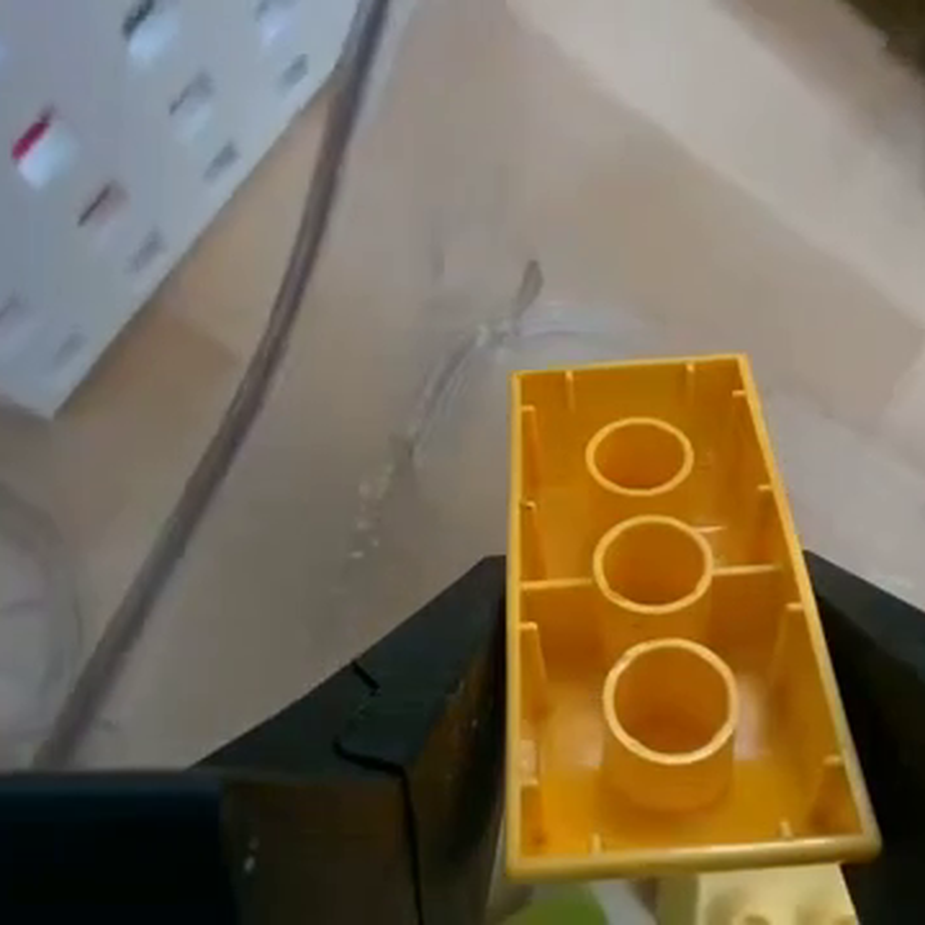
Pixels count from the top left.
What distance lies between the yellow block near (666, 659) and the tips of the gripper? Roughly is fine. 1 in
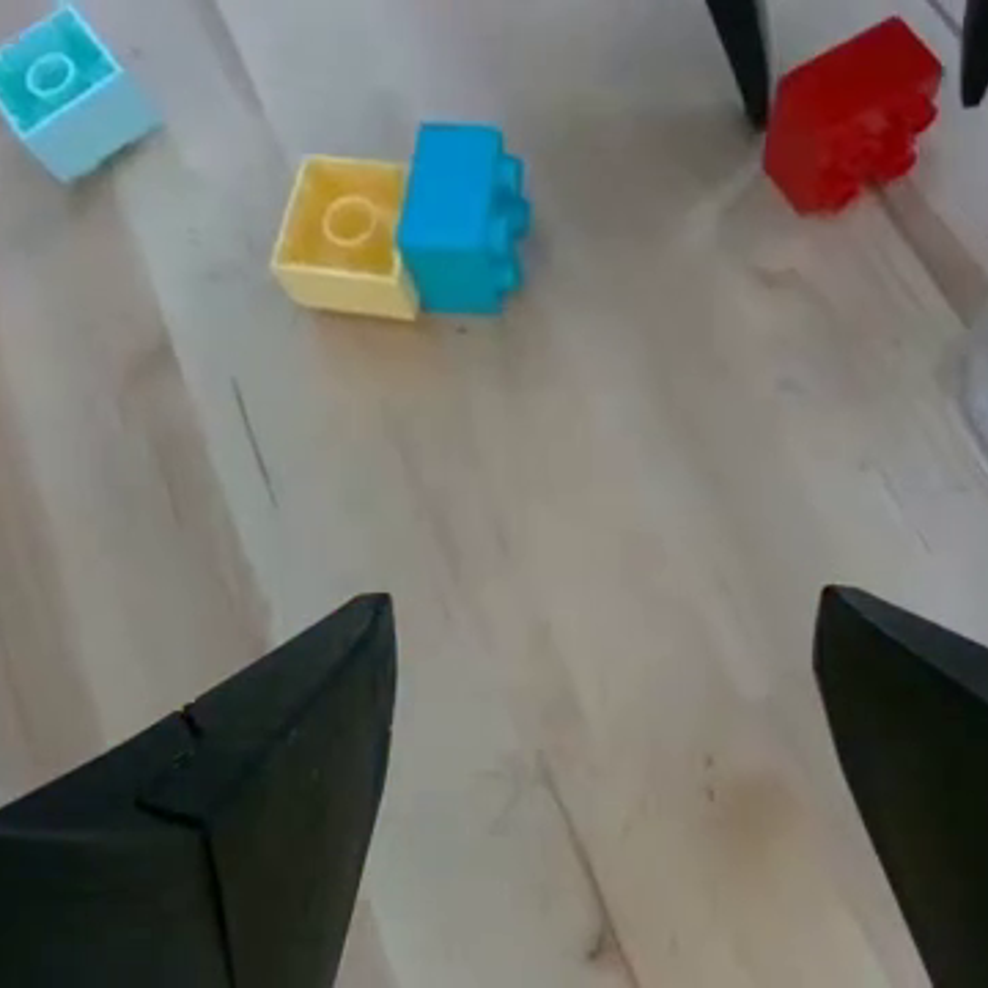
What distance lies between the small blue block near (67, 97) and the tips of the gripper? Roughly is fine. 9 in
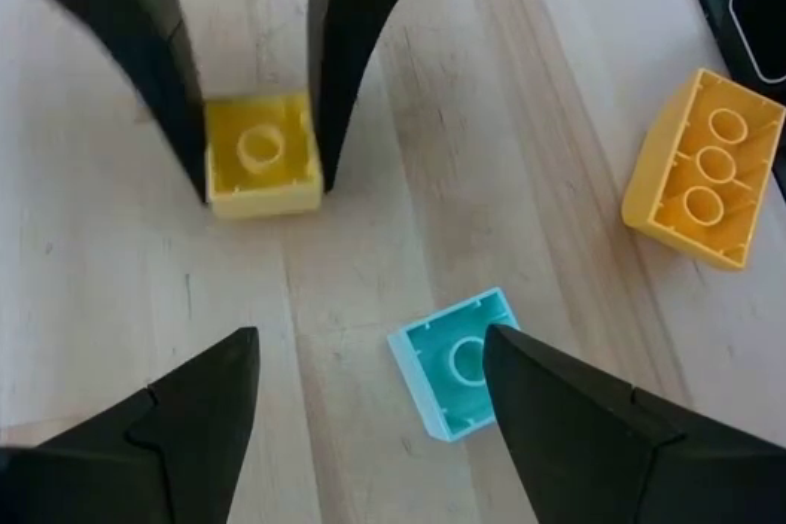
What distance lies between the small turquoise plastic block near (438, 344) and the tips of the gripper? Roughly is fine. 1 in
